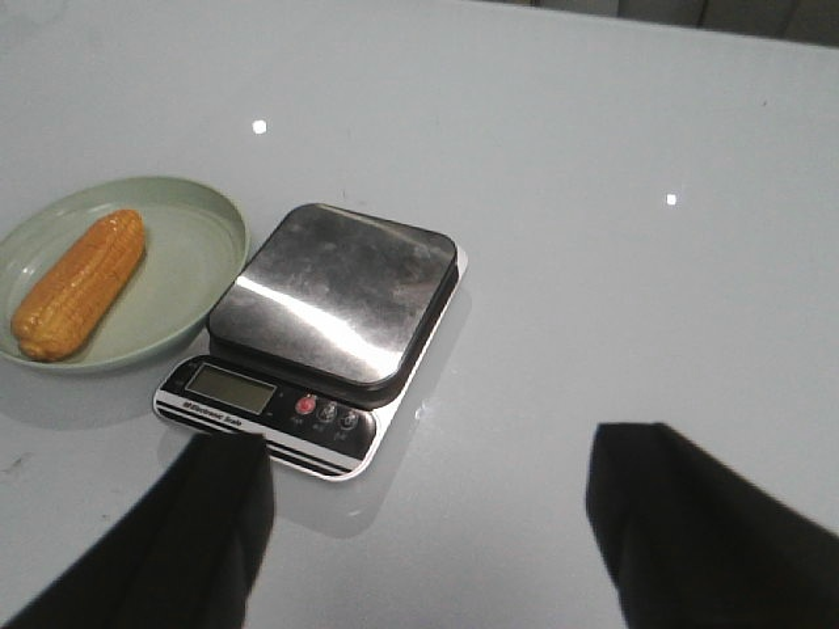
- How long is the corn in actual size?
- 133 mm
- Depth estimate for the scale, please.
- 415 mm
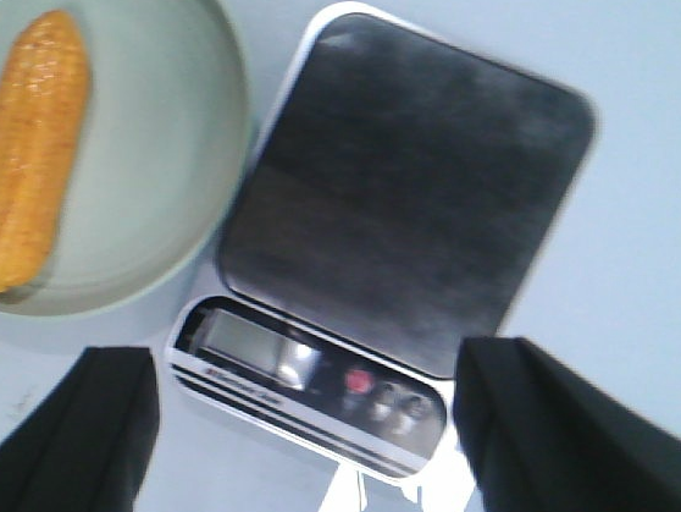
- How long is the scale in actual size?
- 201 mm
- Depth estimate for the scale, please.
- 277 mm
